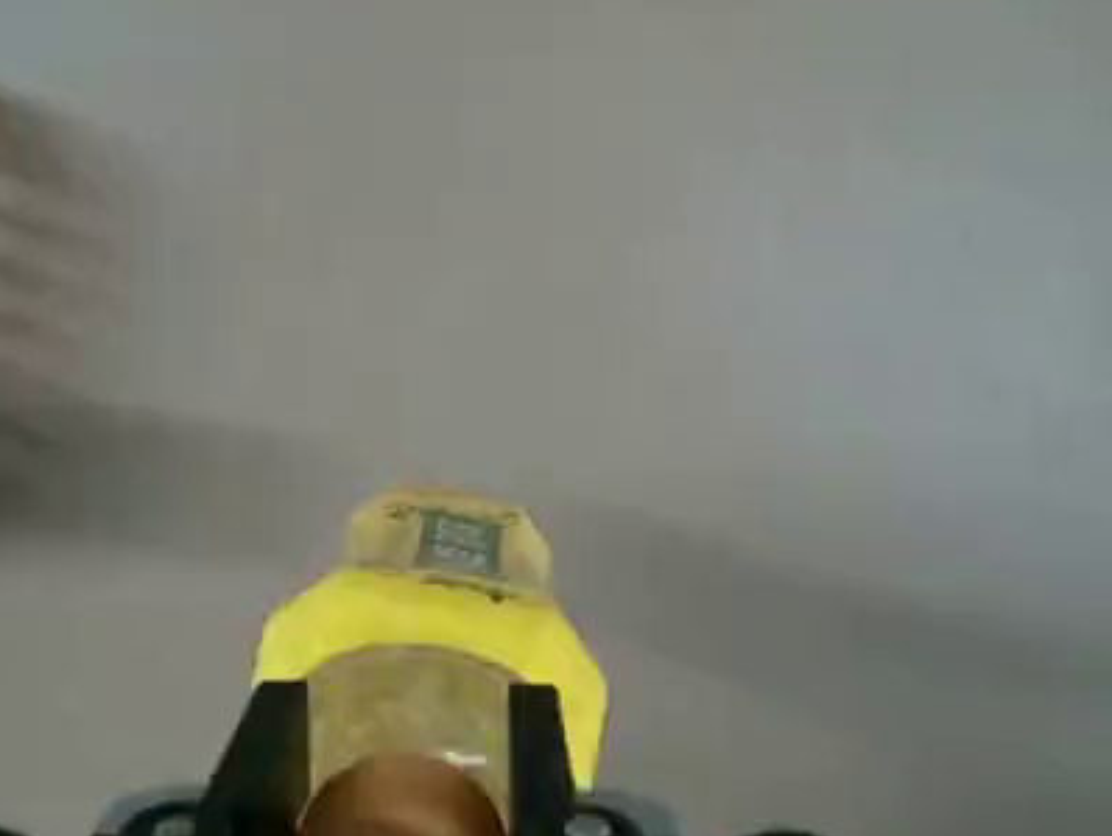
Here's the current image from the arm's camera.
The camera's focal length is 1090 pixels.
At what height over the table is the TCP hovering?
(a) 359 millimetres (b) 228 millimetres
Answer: a
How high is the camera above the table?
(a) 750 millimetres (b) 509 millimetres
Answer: b
